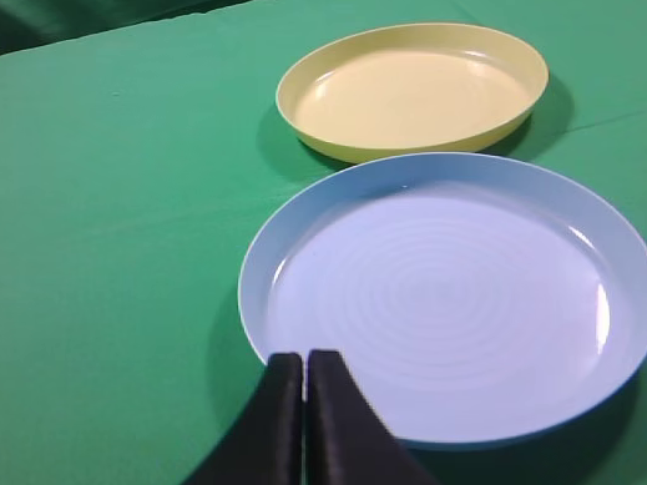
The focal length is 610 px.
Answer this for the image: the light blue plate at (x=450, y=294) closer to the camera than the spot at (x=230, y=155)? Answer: yes
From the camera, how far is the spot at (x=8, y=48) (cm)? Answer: Roughly 74 cm.
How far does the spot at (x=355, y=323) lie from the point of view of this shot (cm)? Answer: Close to 31 cm.
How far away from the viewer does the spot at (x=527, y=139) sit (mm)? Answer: It's roughly 424 mm from the lens.
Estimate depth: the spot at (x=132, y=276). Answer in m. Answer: About 0.36 m from the camera.
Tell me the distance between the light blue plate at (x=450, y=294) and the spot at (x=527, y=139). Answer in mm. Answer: Somewhere around 161 mm.
